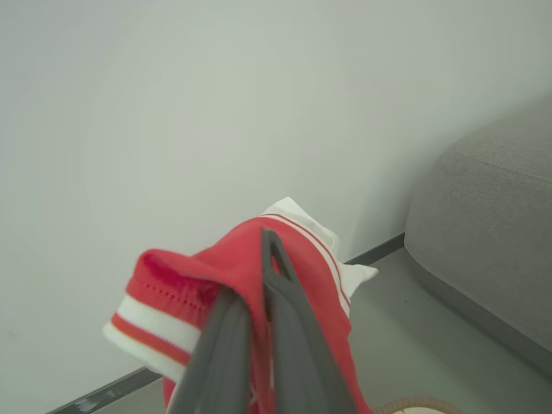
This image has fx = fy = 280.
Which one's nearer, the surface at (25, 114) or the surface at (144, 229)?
surface at (25, 114)
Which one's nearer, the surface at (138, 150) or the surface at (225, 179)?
surface at (138, 150)
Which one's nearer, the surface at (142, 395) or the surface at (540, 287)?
surface at (540, 287)
